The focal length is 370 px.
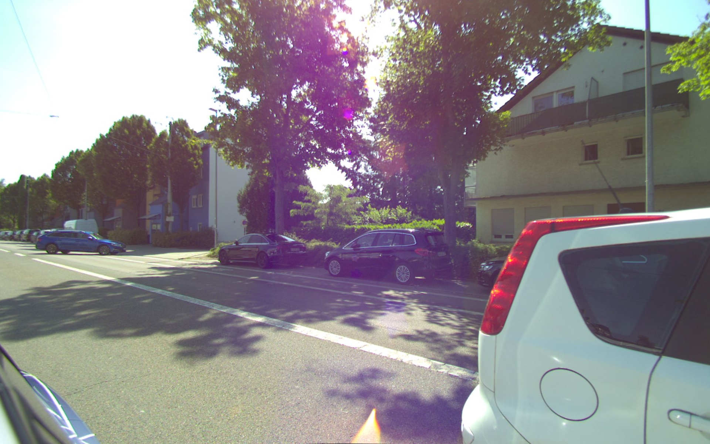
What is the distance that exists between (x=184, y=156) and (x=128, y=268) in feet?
63.4

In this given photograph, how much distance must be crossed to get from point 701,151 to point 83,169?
189ft

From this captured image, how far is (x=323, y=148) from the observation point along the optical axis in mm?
19711

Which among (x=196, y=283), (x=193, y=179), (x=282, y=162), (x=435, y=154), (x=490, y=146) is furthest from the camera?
(x=193, y=179)

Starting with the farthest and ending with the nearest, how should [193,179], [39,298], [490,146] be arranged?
[193,179] → [490,146] → [39,298]

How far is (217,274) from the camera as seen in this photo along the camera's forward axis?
13191 millimetres

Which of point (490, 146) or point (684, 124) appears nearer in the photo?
point (490, 146)

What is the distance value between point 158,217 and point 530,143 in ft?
107

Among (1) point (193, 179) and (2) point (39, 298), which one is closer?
(2) point (39, 298)

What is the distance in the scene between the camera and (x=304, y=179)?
2715cm

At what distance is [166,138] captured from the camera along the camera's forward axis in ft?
107

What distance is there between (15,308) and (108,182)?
35.5 metres

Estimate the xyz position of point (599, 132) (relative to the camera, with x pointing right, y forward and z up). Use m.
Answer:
(11.03, 16.29, 3.77)

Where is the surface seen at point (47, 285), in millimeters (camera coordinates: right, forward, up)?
(-7977, 9763, -1662)

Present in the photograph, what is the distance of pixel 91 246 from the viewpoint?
22.9 m

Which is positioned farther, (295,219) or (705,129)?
(295,219)

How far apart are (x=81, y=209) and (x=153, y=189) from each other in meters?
24.4

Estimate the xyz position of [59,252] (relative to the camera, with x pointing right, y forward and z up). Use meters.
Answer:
(-17.91, 22.79, -1.89)

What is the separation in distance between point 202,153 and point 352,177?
48.1 feet

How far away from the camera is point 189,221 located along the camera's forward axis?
37066mm

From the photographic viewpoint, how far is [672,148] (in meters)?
14.4

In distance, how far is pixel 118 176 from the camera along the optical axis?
36.7 metres

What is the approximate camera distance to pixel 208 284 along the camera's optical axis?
10.1 m
